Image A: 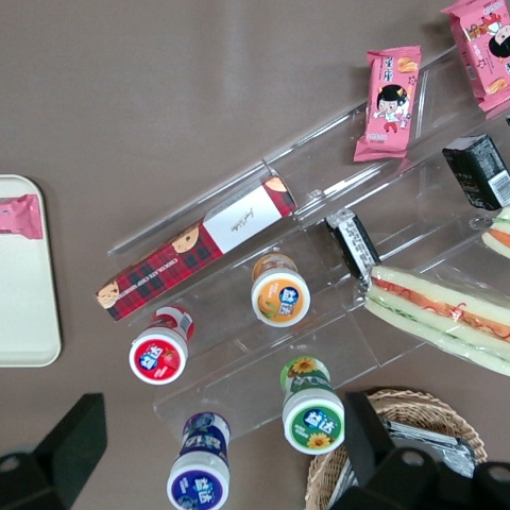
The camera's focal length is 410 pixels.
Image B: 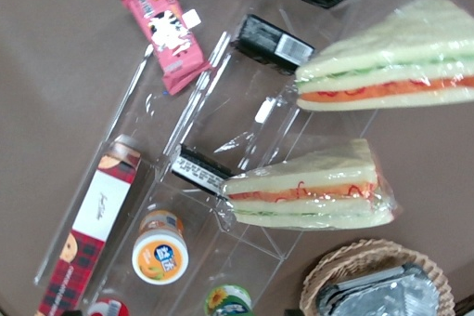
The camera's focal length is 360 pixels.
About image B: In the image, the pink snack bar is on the left.
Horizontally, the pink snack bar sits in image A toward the right.
